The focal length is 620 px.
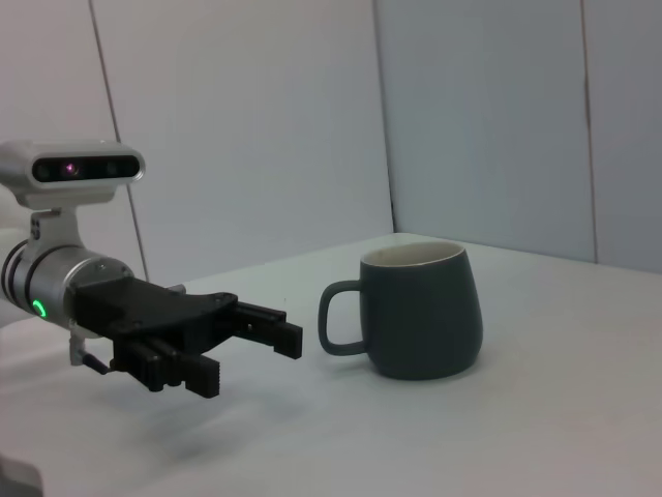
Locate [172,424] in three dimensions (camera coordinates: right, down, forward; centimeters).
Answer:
(-11.7, 12.3, 44.5)

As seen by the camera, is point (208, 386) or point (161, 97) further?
point (161, 97)

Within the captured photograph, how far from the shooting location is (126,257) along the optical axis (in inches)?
33.05

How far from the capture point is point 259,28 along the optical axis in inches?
34.72

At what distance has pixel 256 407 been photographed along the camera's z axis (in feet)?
1.49

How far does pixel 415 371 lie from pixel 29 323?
0.52 meters

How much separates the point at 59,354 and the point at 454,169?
1.823 feet

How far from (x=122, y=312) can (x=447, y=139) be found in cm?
59.9

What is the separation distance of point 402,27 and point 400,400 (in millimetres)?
645

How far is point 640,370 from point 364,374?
0.20 metres

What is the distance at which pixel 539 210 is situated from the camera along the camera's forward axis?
76.6cm

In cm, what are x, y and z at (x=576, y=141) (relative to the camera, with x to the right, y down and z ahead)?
(26.3, -12.0, 69.7)

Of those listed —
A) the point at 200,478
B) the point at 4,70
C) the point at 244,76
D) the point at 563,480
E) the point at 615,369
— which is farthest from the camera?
the point at 244,76

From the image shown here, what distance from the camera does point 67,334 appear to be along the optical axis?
69.7 centimetres

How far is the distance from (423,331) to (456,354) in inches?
1.19

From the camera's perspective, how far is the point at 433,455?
0.36m

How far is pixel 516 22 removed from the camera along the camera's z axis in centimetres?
73.4

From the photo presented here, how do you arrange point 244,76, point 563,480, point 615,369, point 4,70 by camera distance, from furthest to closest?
point 244,76 → point 4,70 → point 615,369 → point 563,480

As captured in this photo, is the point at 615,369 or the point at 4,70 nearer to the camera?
the point at 615,369

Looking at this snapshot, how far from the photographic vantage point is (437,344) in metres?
0.46

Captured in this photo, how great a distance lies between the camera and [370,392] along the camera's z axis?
0.45m

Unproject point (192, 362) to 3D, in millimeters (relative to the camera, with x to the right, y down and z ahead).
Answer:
(-81, 63, 353)

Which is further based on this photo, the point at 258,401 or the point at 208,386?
the point at 258,401
